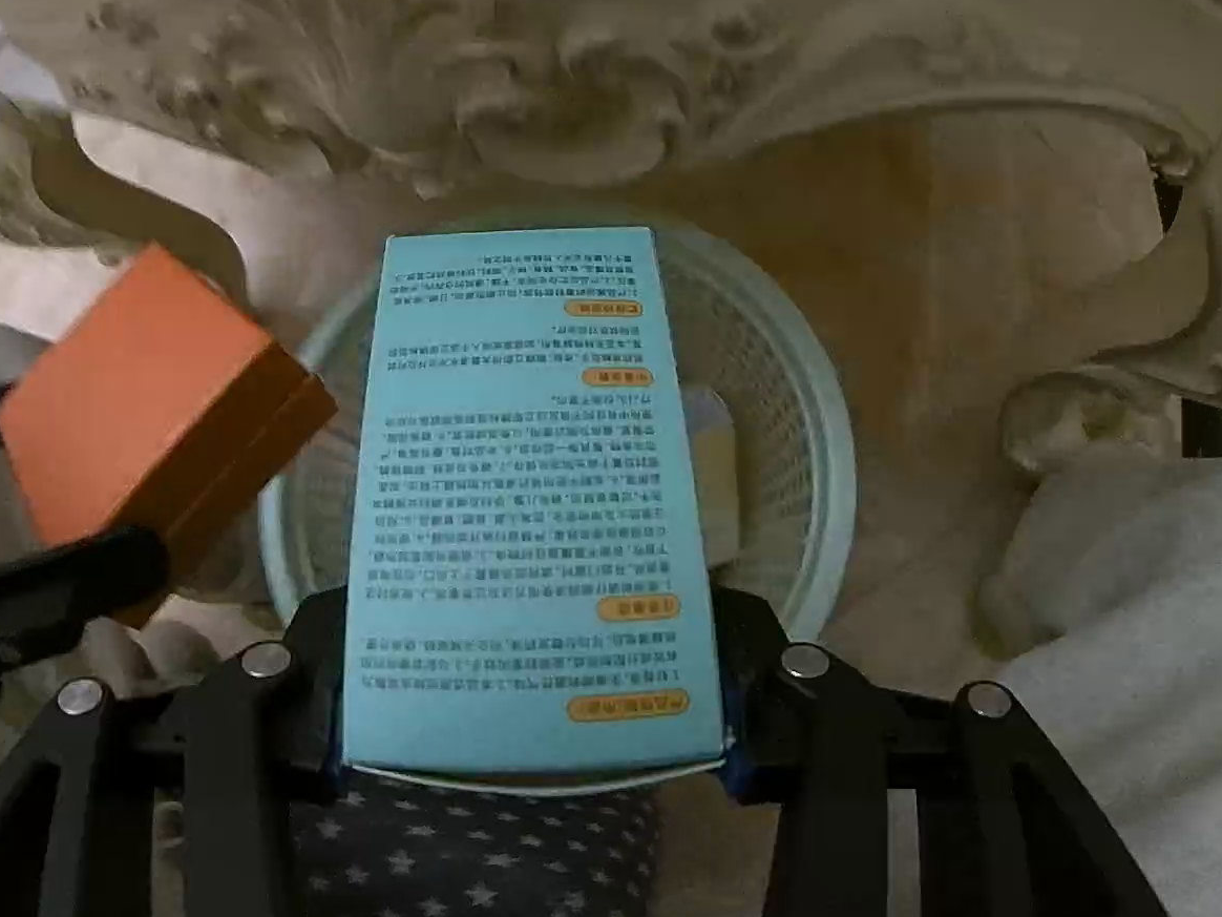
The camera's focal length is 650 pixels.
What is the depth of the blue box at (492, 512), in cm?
8.6
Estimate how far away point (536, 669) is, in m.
0.069
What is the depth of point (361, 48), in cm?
17.3
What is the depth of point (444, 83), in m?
0.185
